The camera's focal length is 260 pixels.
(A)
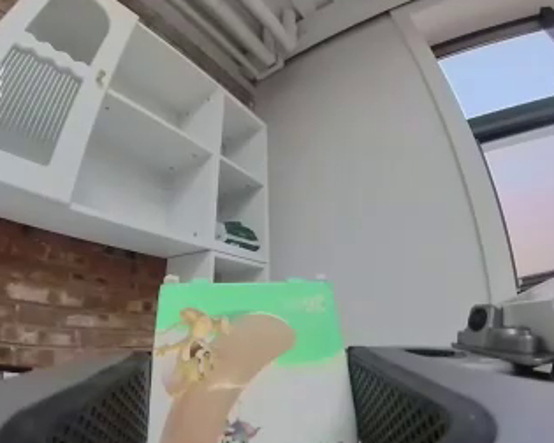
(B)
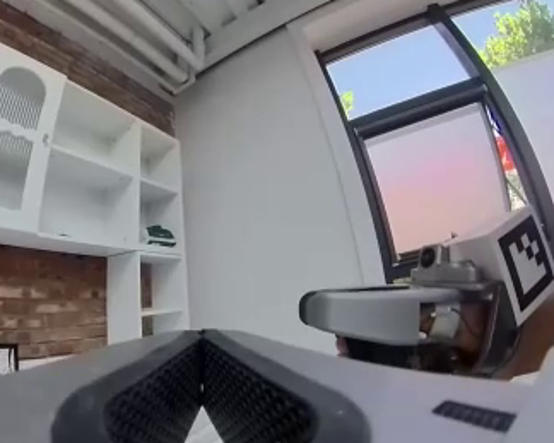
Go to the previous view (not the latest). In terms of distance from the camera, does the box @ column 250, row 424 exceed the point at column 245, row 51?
no
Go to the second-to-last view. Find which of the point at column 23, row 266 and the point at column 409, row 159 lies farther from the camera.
the point at column 409, row 159
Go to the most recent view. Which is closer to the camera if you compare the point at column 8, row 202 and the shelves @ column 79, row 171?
the point at column 8, row 202
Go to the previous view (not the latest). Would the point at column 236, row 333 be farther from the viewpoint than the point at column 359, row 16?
no
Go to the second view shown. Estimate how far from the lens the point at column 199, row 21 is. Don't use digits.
one hundred fifty-eight centimetres
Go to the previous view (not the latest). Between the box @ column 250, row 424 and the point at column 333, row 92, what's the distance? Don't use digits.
one hundred sixty-four centimetres
